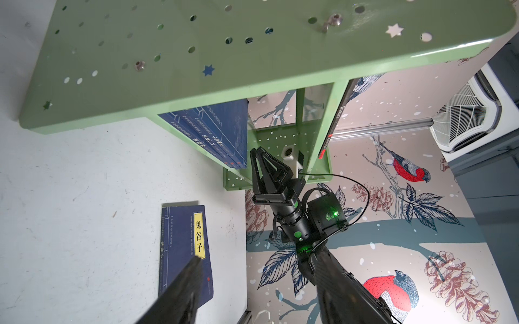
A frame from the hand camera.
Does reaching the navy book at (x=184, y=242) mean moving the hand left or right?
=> Left, as far as I can tell.
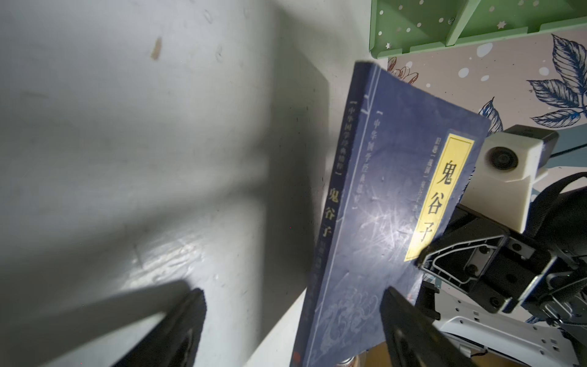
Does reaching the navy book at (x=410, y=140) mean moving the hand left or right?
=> Right, as far as I can tell.
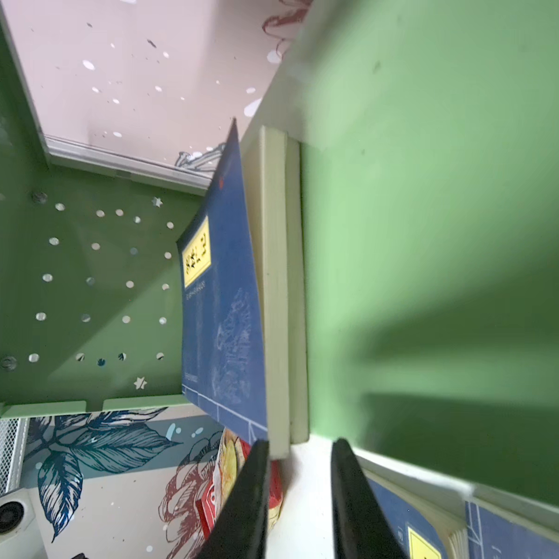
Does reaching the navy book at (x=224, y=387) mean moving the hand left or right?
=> Left, as far as I can tell.
